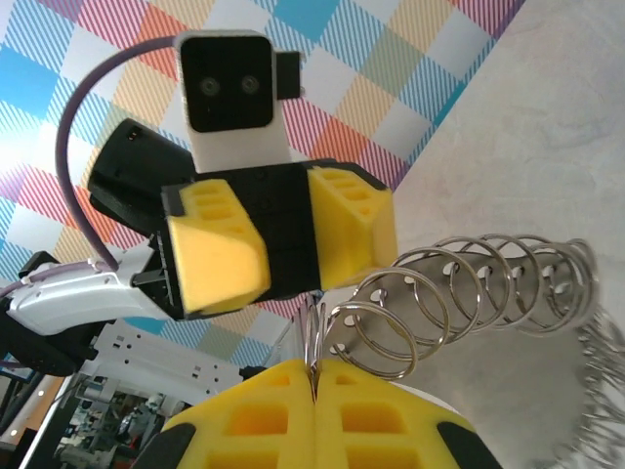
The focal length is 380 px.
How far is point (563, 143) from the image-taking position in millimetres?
405

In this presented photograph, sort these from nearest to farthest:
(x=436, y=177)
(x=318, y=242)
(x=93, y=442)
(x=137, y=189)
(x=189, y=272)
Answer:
1. (x=189, y=272)
2. (x=318, y=242)
3. (x=137, y=189)
4. (x=436, y=177)
5. (x=93, y=442)

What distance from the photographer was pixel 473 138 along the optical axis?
22.05 inches

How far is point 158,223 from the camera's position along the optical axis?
0.827ft

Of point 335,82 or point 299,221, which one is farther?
point 335,82

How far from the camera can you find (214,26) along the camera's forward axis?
2.070ft

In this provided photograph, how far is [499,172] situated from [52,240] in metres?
0.802

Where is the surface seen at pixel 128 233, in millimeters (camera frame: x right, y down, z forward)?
(-358, -6, 762)

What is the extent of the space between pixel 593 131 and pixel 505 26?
0.408 m

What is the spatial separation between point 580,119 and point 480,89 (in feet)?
0.762

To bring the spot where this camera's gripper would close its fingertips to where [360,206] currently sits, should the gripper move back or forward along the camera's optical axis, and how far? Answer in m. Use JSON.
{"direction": "forward", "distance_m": 0.047}

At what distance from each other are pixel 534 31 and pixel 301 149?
1.328ft

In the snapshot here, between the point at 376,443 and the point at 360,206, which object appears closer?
the point at 376,443

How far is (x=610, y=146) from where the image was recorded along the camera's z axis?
1.164ft

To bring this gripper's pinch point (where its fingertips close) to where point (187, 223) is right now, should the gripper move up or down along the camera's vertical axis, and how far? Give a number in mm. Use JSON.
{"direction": "up", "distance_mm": 39}

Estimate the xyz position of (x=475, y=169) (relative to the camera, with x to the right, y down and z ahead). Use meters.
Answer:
(0.228, -0.091, 0.522)

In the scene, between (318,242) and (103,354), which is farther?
(103,354)

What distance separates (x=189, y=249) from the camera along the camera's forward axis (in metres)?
0.121

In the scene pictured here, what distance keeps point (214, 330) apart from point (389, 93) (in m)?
0.629

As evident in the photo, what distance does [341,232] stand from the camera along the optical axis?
150 millimetres

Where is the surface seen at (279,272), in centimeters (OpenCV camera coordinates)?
(-1.4, 1.8, 19.4)

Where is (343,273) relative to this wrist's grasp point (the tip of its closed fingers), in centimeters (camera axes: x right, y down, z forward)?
(1.3, -2.0, 6.6)

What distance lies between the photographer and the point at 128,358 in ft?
1.549

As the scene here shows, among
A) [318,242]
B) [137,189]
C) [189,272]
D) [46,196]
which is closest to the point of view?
[189,272]

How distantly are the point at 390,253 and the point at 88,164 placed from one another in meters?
0.729

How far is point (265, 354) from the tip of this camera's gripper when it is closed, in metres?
0.869

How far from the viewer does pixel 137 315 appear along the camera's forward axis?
343mm
